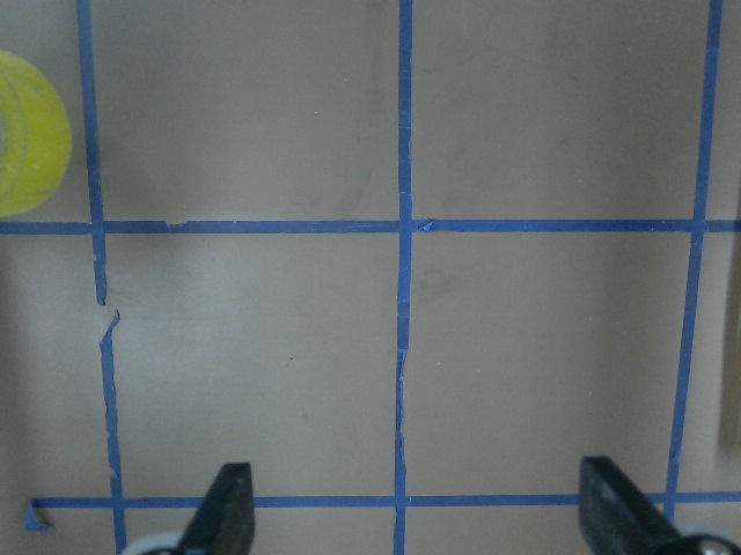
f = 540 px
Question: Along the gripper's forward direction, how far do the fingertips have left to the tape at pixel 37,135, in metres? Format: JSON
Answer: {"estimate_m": 0.20}

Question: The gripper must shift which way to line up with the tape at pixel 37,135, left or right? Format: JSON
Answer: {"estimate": "left"}

